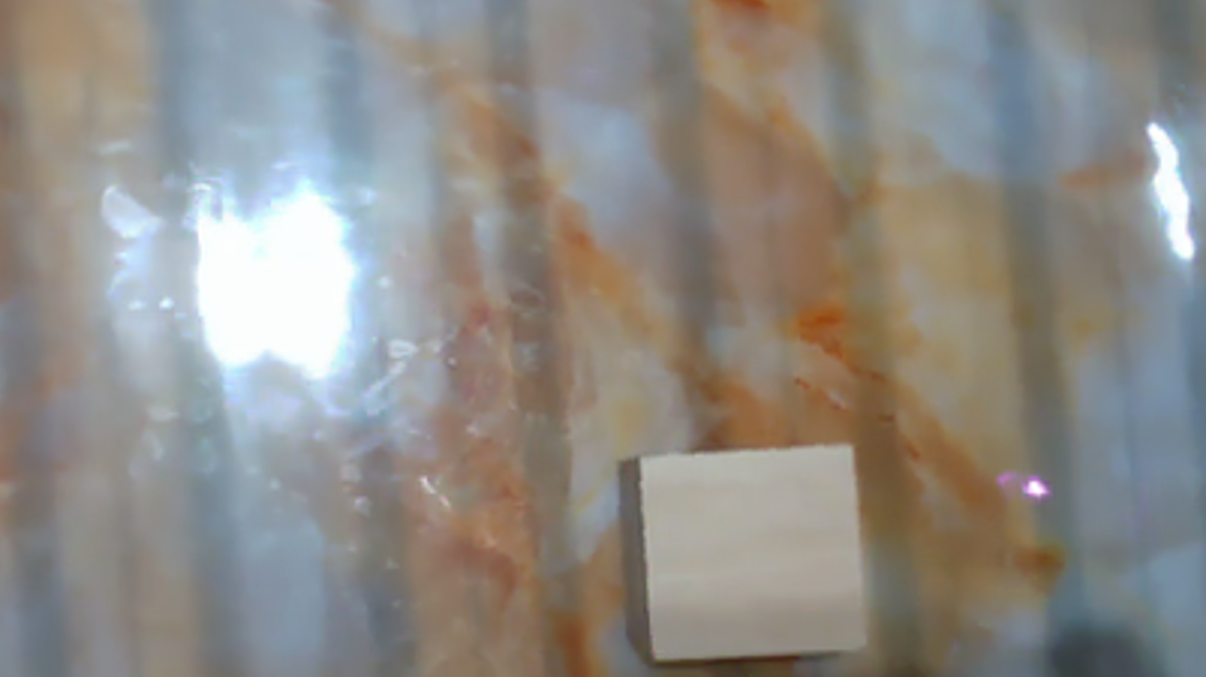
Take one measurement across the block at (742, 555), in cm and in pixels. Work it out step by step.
True span ≈ 4.8 cm
Endpoints: (737, 454), (749, 658)
Apparent span = √((749 − 737)² + (658 − 454)²) = 204 px
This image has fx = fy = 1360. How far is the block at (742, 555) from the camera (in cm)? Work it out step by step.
Distance from the camera = focal length × true span / apparent span = 1360 × 4.8 / 204 = 32.0 cm
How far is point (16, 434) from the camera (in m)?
0.360
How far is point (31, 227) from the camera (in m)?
0.363
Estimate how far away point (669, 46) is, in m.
0.370
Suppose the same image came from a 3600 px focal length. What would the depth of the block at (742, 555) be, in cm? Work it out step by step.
Distance from the camera = focal length × true span / apparent span = 3600 × 4.8 / 204 = 84.7 cm
